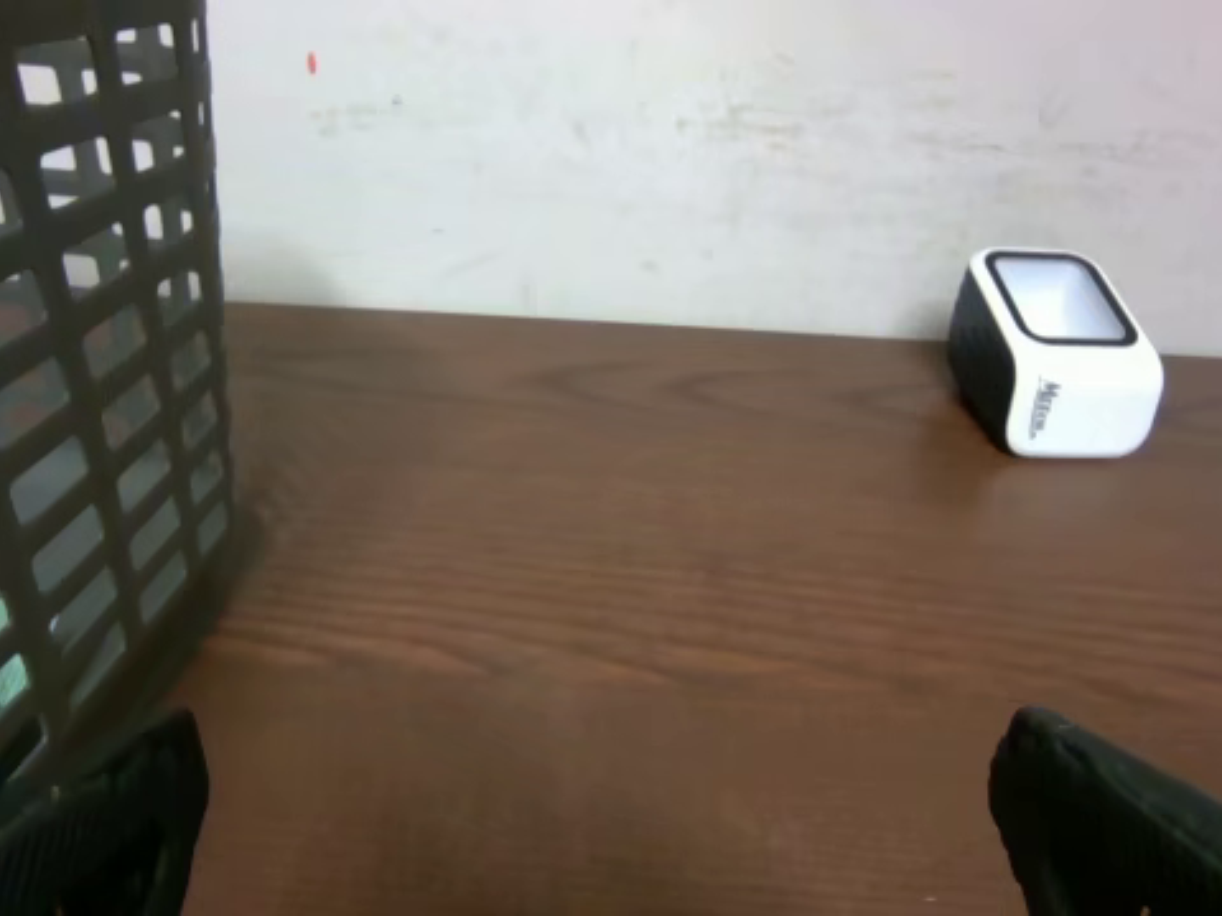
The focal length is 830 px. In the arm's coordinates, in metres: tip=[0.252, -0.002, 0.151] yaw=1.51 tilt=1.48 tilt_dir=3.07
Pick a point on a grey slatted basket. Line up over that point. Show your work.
Grey slatted basket: pixel (6, 469)
Where the gripper would land: below the picture
Error right in the picture ≈ -0.137 m
Error up in the picture ≈ 0.101 m
Picture right, in the arm's axes = (cos(yaw), sin(yaw)) = (cos(1.51), sin(1.51)) = (0.061, 0.998)
Picture up, in the arm's axes = (-sin(yaw), cos(yaw)) = (-0.998, 0.061)
Move = error right × picture right + error up × picture up = -0.137 × (0.061, 0.998) + 0.101 × (-0.998, 0.061) = (-0.109, -0.131) m
Goal = tip + move = (0.252, -0.002) + (-0.109, -0.131) = (0.143, -0.133) m
Length of the move = √((-0.109)² + (-0.131)²) = 0.170 m
Lined up already (within 0.02 m)? 0.170 ≥ 0.02, so no
